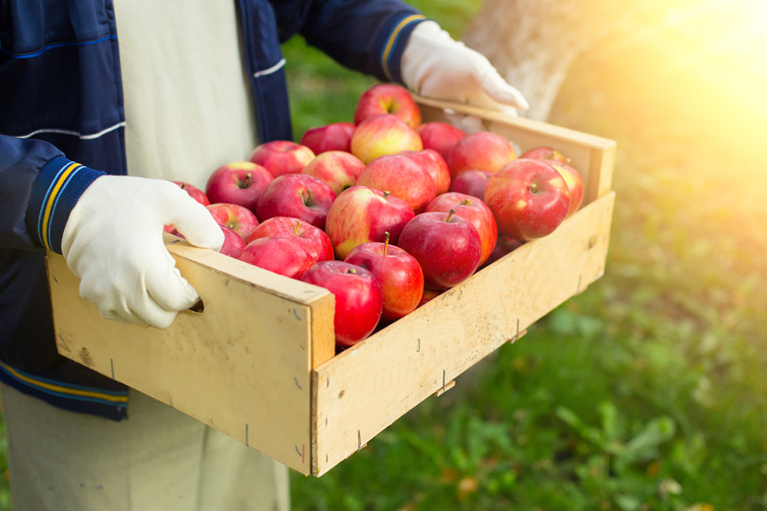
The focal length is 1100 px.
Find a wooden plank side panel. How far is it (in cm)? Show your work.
Location: (453, 333)
Opposite edges: (317, 429), (612, 212)
Apparent size = sqrt((612 - 317)**2 + (429 - 212)**2) = 366 px
Real size ~ 31.2 cm
Distance from the camera = focal length * real size / apparent size = 1100 * 31.2 / 366 = 93.8 cm
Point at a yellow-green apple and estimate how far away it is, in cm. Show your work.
Location: (365, 218)
Opposite edges: (325, 229), (411, 206)
Apparent size = sqrt((411 - 325)**2 + (229 - 206)**2) = 89 px
Real size ~ 8.0 cm
Distance from the camera = focal length * real size / apparent size = 1100 * 8.0 / 89 = 98.9 cm
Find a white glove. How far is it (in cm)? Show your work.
Location: (135, 248)
Opposite edges: (129, 176), (141, 322)
Apparent size = sqrt((141 - 129)**2 + (322 - 176)**2) = 146 px
Real size ~ 11.5 cm
Distance from the camera = focal length * real size / apparent size = 1100 * 11.5 / 146 = 86.6 cm
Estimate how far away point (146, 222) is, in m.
0.85
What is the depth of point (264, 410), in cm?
85.5
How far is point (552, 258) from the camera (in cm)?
106.1
